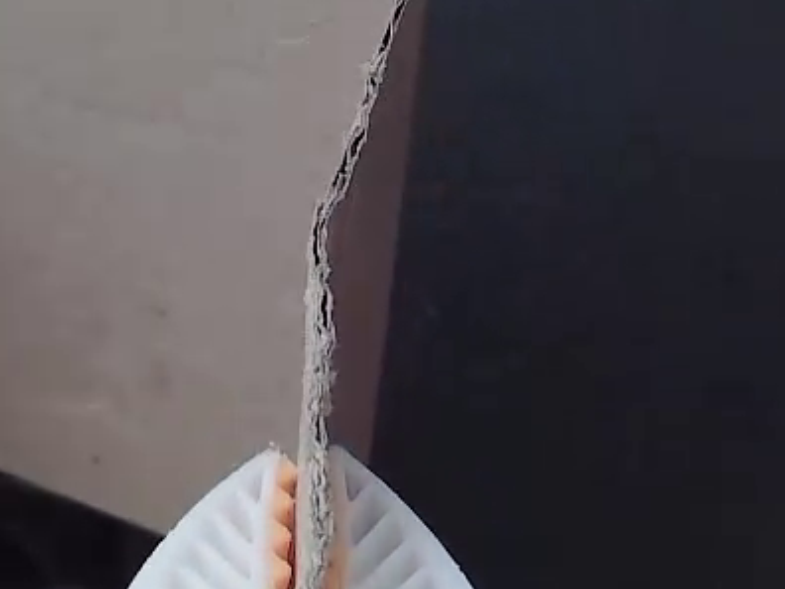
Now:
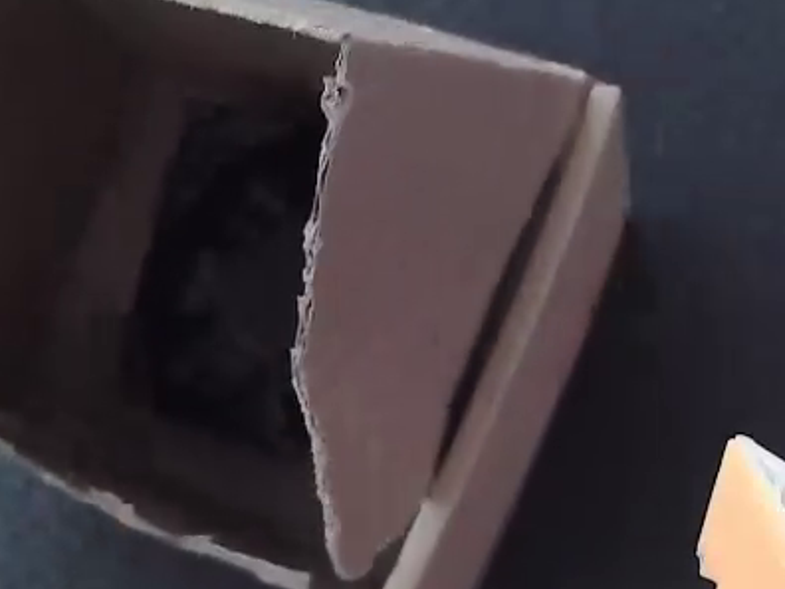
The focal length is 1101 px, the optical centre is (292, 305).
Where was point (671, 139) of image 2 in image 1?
[507, 478]
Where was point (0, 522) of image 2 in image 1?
out of view
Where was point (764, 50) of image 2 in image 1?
[629, 356]
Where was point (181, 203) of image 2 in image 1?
out of view
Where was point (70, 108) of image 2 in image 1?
out of view
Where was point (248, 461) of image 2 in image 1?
out of view
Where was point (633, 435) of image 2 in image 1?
out of view
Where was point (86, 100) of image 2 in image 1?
out of view
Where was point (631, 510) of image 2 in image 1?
out of view
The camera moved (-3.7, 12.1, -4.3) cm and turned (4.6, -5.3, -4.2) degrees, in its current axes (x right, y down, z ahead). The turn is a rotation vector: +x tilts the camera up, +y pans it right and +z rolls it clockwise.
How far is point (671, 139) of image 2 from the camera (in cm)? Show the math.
Same point in image 1: (507, 478)
Lens distortion: too large to triangulate
Estimated depth ~ 30.7 cm
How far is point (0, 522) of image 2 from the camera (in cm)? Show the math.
Same point in image 1: out of view, so can't triangulate
Estimated depth ~ 35.5 cm
